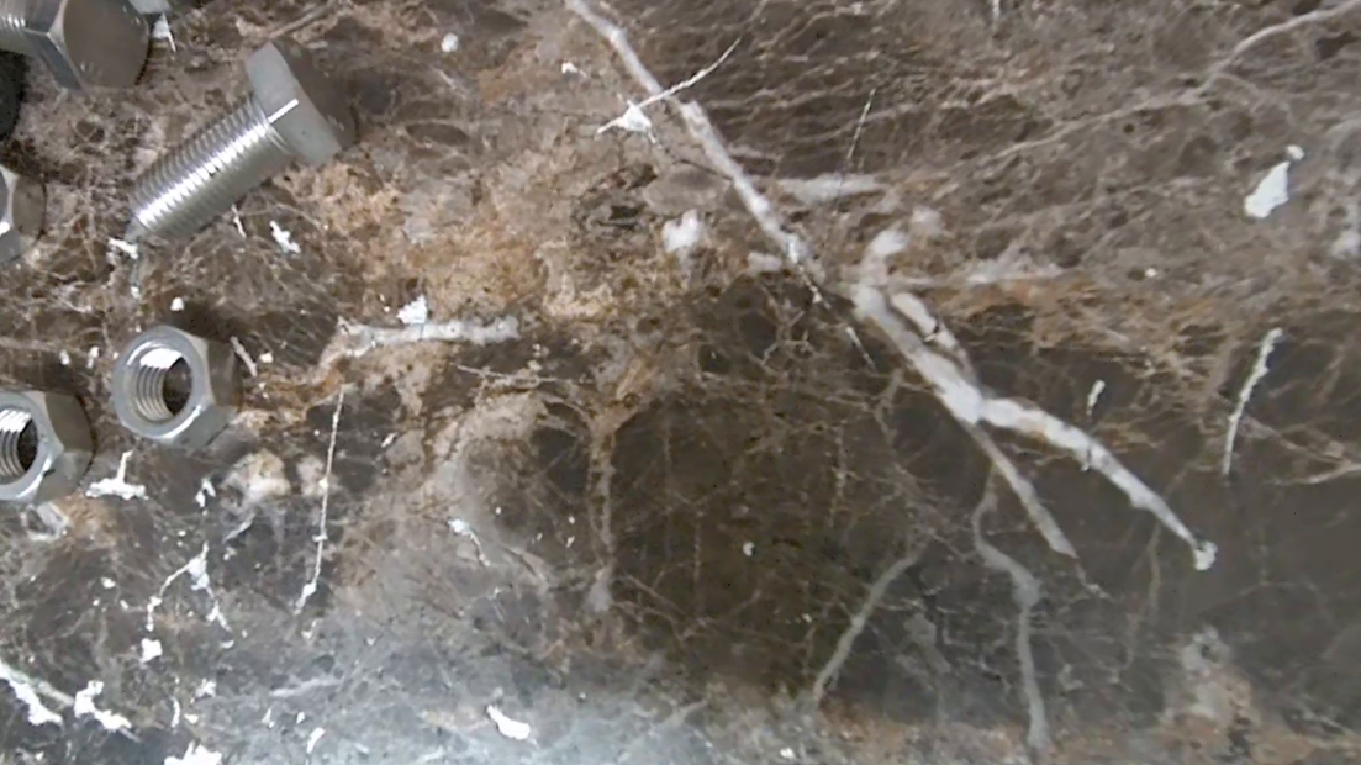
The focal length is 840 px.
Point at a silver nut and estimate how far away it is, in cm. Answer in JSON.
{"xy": [177, 374], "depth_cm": 19.5}
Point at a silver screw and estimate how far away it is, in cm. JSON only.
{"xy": [291, 121], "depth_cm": 17.2}
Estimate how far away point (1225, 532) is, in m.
0.159
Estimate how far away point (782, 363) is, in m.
0.174
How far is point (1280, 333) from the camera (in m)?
0.160
